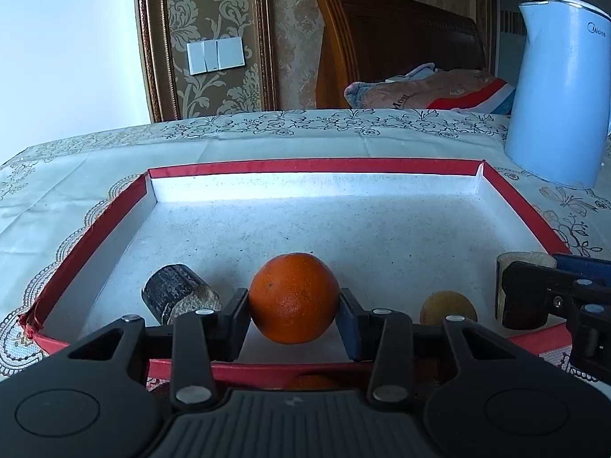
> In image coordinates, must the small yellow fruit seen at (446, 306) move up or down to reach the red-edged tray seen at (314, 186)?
up
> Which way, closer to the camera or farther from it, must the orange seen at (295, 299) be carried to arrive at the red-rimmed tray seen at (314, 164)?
farther
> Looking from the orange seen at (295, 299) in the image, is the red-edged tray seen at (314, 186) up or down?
up
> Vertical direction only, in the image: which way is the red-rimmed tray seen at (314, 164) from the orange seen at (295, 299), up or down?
up
